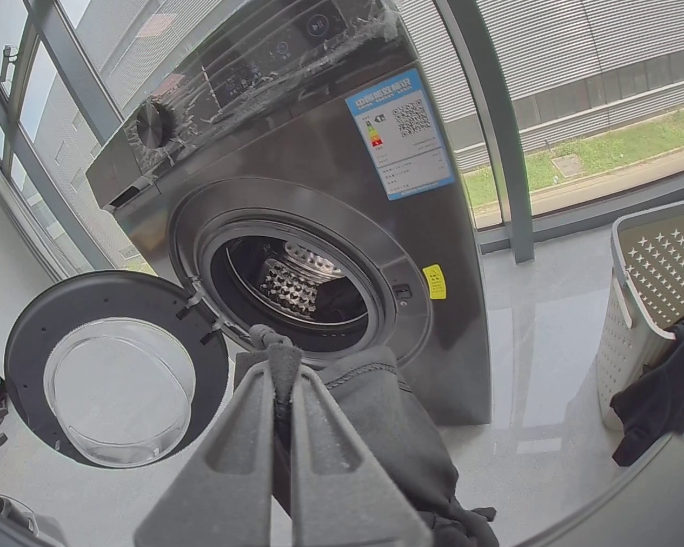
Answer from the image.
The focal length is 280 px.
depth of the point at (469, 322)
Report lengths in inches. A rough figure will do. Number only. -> 15
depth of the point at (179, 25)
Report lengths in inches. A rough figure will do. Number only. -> 26
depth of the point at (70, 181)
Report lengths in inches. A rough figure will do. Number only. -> 57
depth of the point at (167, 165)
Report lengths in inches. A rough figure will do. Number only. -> 12
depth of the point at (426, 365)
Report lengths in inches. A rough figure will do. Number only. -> 19
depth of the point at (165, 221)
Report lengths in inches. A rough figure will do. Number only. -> 16
